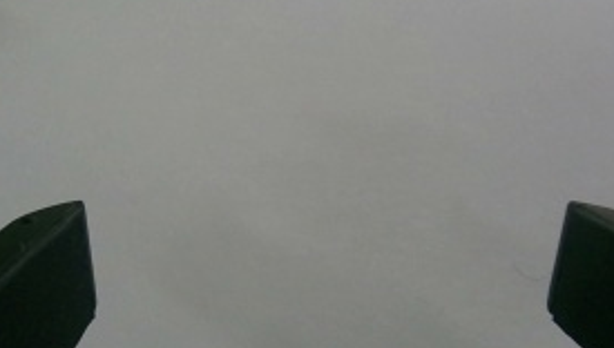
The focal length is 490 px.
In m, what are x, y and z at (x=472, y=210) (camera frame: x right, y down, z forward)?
(0.069, 0.016, 0.208)

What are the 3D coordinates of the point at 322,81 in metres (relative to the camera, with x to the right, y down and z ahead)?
(0.008, -0.048, 0.258)

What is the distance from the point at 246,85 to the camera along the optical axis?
260 millimetres

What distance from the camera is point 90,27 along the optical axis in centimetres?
30.0

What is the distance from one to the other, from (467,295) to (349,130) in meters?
0.094

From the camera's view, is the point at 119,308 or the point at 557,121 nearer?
the point at 119,308

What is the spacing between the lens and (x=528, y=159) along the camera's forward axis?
221 millimetres

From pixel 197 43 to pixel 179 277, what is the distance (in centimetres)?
14.7

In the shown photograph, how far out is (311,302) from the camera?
7.43 inches

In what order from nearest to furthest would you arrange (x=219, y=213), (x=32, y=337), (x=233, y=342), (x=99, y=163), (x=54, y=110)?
(x=32, y=337), (x=233, y=342), (x=219, y=213), (x=99, y=163), (x=54, y=110)

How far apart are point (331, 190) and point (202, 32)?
0.448 feet

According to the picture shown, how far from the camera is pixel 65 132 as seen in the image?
25.0cm

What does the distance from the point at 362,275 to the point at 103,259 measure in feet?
0.366

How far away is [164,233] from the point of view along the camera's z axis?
211 millimetres

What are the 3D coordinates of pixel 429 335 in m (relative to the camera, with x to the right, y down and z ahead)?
(0.045, 0.060, 0.179)

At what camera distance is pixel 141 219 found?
21.6 cm

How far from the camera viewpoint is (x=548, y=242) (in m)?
0.198

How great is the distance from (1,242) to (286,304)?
13.0 cm

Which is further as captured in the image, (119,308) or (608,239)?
(119,308)

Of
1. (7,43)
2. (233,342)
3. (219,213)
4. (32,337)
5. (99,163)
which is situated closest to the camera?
(32,337)

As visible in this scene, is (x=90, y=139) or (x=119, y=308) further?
(x=90, y=139)

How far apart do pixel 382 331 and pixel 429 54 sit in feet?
0.497

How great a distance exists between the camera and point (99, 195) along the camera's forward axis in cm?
22.5
